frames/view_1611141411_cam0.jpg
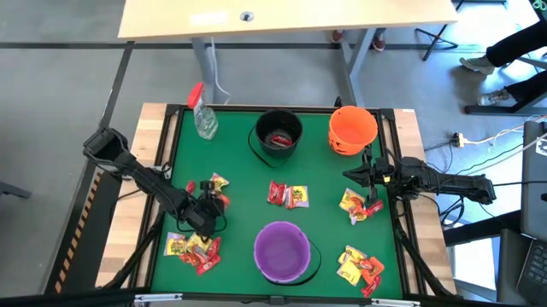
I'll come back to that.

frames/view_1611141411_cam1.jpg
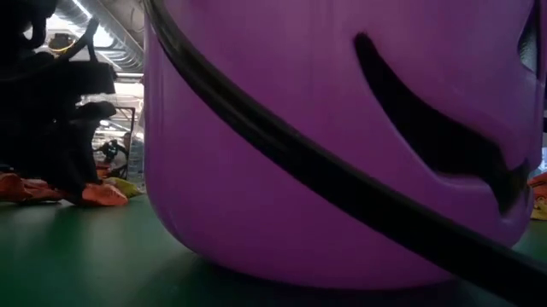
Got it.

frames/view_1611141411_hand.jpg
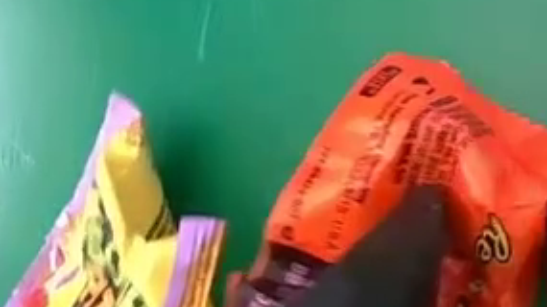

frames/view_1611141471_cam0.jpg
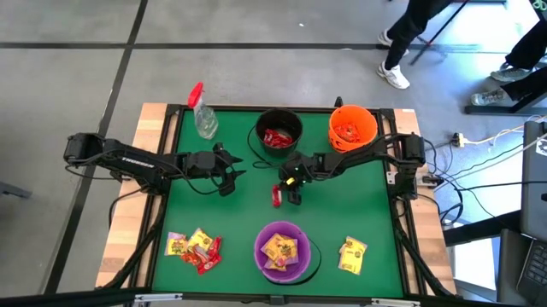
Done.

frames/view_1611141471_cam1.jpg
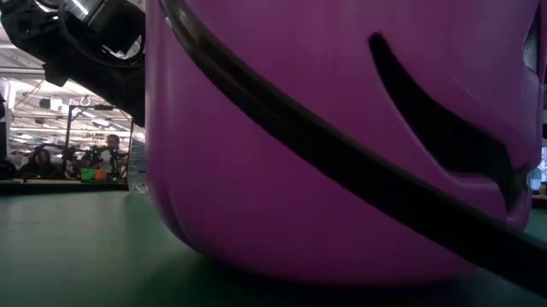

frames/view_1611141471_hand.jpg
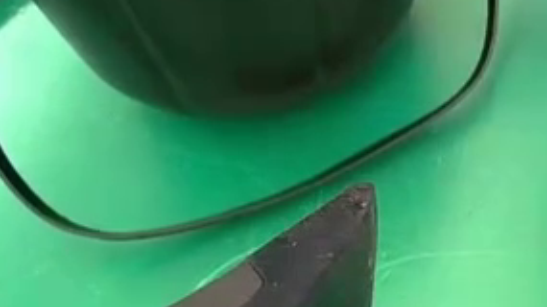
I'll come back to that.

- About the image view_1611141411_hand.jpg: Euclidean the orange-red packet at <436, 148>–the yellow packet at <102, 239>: 7 centimetres
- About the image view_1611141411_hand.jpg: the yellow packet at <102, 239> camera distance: 13 centimetres
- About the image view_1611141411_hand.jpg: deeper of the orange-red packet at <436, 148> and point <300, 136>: point <300, 136>
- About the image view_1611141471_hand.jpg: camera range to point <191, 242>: 23 centimetres
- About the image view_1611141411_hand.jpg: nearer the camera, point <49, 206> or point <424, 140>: point <424, 140>
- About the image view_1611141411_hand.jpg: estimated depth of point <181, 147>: 16 centimetres
